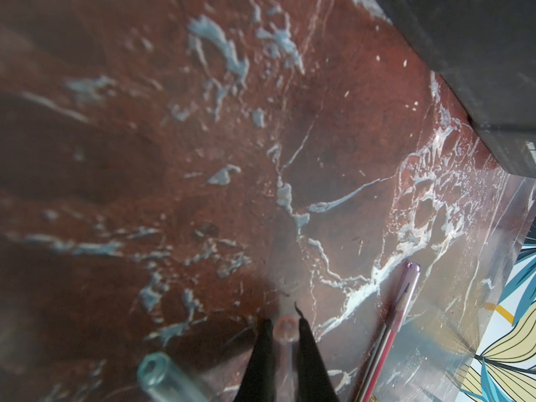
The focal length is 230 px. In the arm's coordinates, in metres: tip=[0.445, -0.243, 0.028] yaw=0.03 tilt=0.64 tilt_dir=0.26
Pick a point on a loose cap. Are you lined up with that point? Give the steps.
Loose cap: pixel (159, 374)
Spot straight below the gripper: (278, 319)
Offset right in the picture: about -0.046 m
Offset up in the picture: about 0.005 m (measured parallel to the ground, though from here the point appears below the landing spot)
Picture right, in the arm's axes = (cos(yaw), sin(yaw)) = (cos(0.03), sin(0.03)) = (1.000, 0.030)
Picture up, in the arm's axes = (-sin(yaw), cos(yaw)) = (-0.030, 1.000)
Move = offset right * picture right + offset up * picture up = -0.046 * (1.000, 0.030) + 0.005 * (-0.030, 1.000) = (-0.046, 0.004) m
New position = tip + move = (0.445, -0.243) + (-0.046, 0.004) = (0.399, -0.239) m
Length of the move = sqrt((-0.046)^2 + 0.004^2) = 0.046 m
Lined up (within 0.02 m)? 0.046 >= 0.02, so no
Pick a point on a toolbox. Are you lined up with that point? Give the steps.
Toolbox: pixel (520, 70)
Spot straight below the gripper: (278, 319)
Offset right in the picture: about 0.087 m
Offset up in the picture: about 0.094 m
Picture right, in the arm's axes = (cos(yaw), sin(yaw)) = (cos(0.03), sin(0.03)) = (1.000, 0.030)
Picture up, in the arm's axes = (-sin(yaw), cos(yaw)) = (-0.030, 1.000)
Move = offset right * picture right + offset up * picture up = 0.087 * (1.000, 0.030) + 0.094 * (-0.030, 1.000) = (0.084, 0.097) m
New position = tip + move = (0.445, -0.243) + (0.084, 0.097) = (0.529, -0.146) m
Length of the move = sqrt(0.084^2 + 0.097^2) = 0.128 m
Lined up (within 0.02 m)? 0.128 >= 0.02, so no
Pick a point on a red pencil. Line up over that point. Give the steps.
Red pencil: pixel (382, 355)
Spot straight below the gripper: (278, 319)
Offset right in the picture: about 0.084 m
Offset up in the picture: about -0.075 m
Picture right, in the arm's axes = (cos(yaw), sin(yaw)) = (cos(0.03), sin(0.03)) = (1.000, 0.030)
Picture up, in the arm's axes = (-sin(yaw), cos(yaw)) = (-0.030, 1.000)
Move = offset right * picture right + offset up * picture up = 0.084 * (1.000, 0.030) + (-0.075) * (-0.030, 1.000) = (0.086, -0.072) m
New position = tip + move = (0.445, -0.243) + (0.086, -0.072) = (0.531, -0.315) m
Length of the move = sqrt(0.086^2 + (-0.072)^2) = 0.112 m
Lined up before moving (within 0.02 m)? 0.112 >= 0.02, so no
